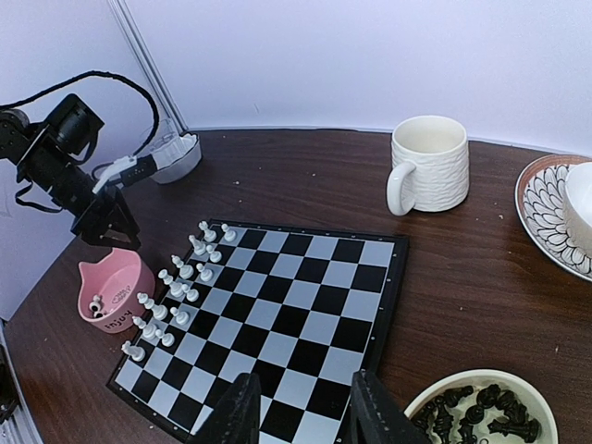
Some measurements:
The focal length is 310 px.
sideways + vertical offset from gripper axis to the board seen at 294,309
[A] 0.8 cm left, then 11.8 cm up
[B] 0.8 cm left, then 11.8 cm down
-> B
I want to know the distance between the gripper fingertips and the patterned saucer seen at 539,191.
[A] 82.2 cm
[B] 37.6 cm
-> B
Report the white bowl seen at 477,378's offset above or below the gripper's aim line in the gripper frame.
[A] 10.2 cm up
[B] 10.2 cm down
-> B
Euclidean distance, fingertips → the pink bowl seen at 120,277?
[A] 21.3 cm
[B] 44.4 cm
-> B
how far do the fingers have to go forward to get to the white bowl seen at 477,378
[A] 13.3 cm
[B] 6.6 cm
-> B
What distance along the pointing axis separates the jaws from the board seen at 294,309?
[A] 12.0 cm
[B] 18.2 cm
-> B
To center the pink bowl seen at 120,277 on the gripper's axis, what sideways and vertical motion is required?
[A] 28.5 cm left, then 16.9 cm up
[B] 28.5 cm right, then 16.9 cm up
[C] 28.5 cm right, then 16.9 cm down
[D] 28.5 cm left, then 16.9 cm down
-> D
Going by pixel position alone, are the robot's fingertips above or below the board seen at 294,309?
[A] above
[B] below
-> B
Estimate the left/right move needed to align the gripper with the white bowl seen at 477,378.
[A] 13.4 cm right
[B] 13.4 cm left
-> A
